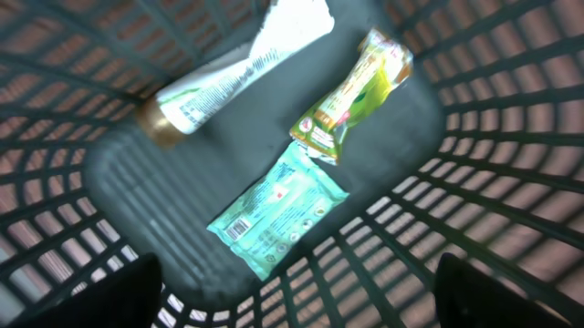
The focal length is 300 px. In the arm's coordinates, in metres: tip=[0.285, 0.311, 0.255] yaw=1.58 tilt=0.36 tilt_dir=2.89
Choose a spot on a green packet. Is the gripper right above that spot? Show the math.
Green packet: pixel (285, 204)
Spot straight below the gripper: (273, 174)
Gap right in the picture ≈ 0.013 m
Gap up in the picture ≈ -0.032 m
Picture right, in the arm's axes = (cos(yaw), sin(yaw)) = (cos(1.58), sin(1.58)) = (-0.009, 1.000)
Picture up, in the arm's axes = (-sin(yaw), cos(yaw)) = (-1.000, -0.009)
Move = gap right × picture right + gap up × picture up = 0.013 × (-0.009, 1.000) + (-0.032) × (-1.000, -0.009) = (0.032, 0.013) m
New position = tip + move = (0.285, 0.311) + (0.032, 0.013) = (0.317, 0.324) m
Distance to move = √(0.032² + 0.013²) = 0.035 m
Lined up (within 0.02 m)? 0.035 ≥ 0.02, so no
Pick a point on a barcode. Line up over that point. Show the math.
Barcode: pixel (240, 227)
Spot straight below the gripper: (273, 174)
Gap right in the picture ≈ -0.036 m
Gap up in the picture ≈ -0.058 m
Picture right, in the arm's axes = (cos(yaw), sin(yaw)) = (cos(1.58), sin(1.58)) = (-0.009, 1.000)
Picture up, in the arm's axes = (-sin(yaw), cos(yaw)) = (-1.000, -0.009)
Move = gap right × picture right + gap up × picture up = -0.036 × (-0.009, 1.000) + (-0.058) × (-1.000, -0.009) = (0.058, -0.035) m
New position = tip + move = (0.285, 0.311) + (0.058, -0.035) = (0.343, 0.276) m
Distance to move = √(0.058² + (-0.035)²) = 0.068 m
Lined up already (within 0.02 m)? 0.068 ≥ 0.02, so no
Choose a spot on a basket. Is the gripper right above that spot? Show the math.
Basket: pixel (459, 172)
Spot straight below the gripper: (273, 174)
Gap right in the picture ≈ 0.171 m
Gap up in the picture ≈ 0.008 m
Picture right, in the arm's axes = (cos(yaw), sin(yaw)) = (cos(1.58), sin(1.58)) = (-0.009, 1.000)
Picture up, in the arm's axes = (-sin(yaw), cos(yaw)) = (-1.000, -0.009)
Move = gap right × picture right + gap up × picture up = 0.171 × (-0.009, 1.000) + 0.008 × (-1.000, -0.009) = (-0.010, 0.171) m
New position = tip + move = (0.285, 0.311) + (-0.010, 0.171) = (0.275, 0.482) m
Distance to move = √((-0.010)² + 0.171²) = 0.171 m
Lined up (within 0.02 m)? 0.171 ≥ 0.02, so no
